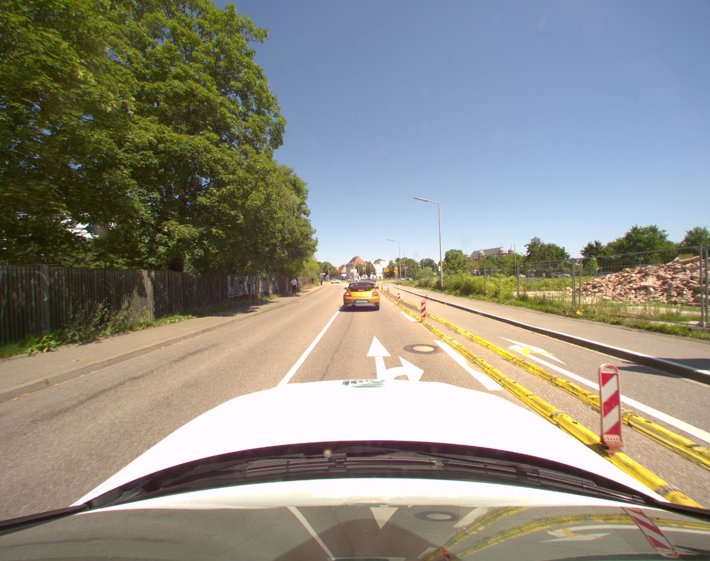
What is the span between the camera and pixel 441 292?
81.2 ft

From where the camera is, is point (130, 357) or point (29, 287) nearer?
point (130, 357)

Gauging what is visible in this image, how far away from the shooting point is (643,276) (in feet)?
51.0

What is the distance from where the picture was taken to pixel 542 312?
1037 cm

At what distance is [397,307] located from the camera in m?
14.9

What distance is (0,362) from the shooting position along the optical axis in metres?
5.18

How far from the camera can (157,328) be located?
900 centimetres

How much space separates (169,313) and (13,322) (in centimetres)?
490

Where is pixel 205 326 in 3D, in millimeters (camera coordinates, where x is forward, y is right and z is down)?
(9264, -5389, 1625)

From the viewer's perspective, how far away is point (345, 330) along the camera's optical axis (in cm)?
829

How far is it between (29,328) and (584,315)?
1553 centimetres

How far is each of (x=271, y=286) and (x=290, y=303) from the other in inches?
205

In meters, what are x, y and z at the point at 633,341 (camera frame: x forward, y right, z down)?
(5.76, 5.93, 1.34)

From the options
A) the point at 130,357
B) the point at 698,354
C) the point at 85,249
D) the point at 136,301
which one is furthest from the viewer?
the point at 136,301

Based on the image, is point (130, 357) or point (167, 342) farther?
point (167, 342)

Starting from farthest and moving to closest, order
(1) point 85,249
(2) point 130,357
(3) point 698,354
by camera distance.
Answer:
(1) point 85,249 > (2) point 130,357 > (3) point 698,354

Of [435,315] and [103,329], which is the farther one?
[435,315]

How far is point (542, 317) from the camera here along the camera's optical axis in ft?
31.3

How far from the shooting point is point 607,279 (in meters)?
17.8

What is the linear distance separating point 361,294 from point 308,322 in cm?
297

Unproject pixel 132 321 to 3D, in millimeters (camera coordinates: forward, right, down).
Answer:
(8485, -7250, 1331)

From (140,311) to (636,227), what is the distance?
104m

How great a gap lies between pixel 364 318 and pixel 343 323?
1.49m
